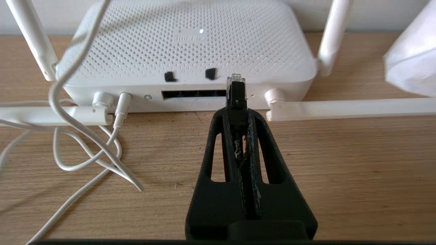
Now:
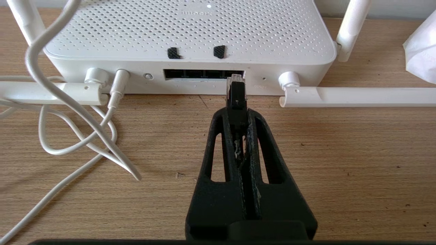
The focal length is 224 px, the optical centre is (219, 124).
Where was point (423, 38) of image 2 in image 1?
[400, 51]
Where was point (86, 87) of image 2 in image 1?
[93, 110]
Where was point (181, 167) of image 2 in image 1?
[179, 178]
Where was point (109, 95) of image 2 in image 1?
[114, 116]
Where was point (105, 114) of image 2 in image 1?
[111, 133]
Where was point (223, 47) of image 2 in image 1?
[213, 69]
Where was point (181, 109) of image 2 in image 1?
[178, 125]
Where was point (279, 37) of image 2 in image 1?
[263, 58]
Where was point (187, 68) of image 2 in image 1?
[182, 89]
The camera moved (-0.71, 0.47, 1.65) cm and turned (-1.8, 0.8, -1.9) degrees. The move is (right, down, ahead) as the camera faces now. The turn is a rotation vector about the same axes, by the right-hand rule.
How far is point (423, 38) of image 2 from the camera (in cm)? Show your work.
In image 1: (400, 51)
Lens distortion: small
With the camera's turn undone = (400, 51) rotated by (1.8, -0.8, 1.9) degrees = (399, 50)
Disparity in x = 399 − 423 = -24 px
Pixels from centre = 399 − 219 = 180 px
Depth = (focal length × move right − pixels from centre × move ahead) / disparity = (224 × (-0.71) − 180 × 1.65) / (-24) = (-159.04 − 297) / (-24) = -456.04 / (-24) = 19.0 cm
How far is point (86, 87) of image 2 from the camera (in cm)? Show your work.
In image 1: (93, 110)
Lens distortion: small
With the camera's turn undone = (93, 110) rotated by (1.8, -0.8, 1.9) degrees = (89, 99)
Disparity in y = 99 − 87 = 12 px
Pixels from centre = 99 − 124 = -25 px
Depth = (focal length × move down − pixels from centre × move ahead) / disparity = (224 × 0.47 − (-25) × 1.65) / 12 = (105.28 − (-41.25)) / 12 = 146.53 / 12 = 12.2 cm
